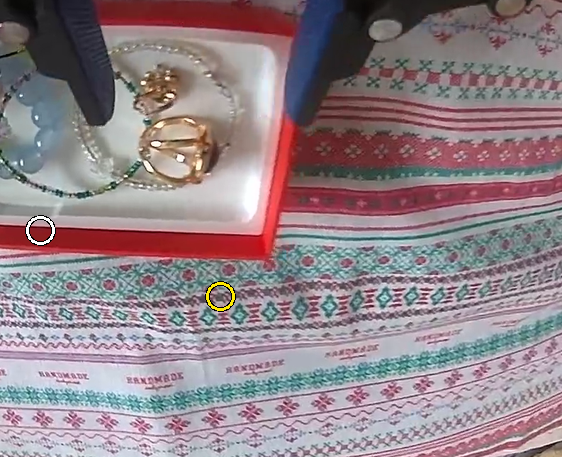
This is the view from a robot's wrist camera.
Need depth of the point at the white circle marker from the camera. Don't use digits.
one hundred sixty-five millimetres
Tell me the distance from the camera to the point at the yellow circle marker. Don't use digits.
two hundred forty-one millimetres
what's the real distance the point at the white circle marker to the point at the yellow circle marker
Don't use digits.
one hundred eight millimetres
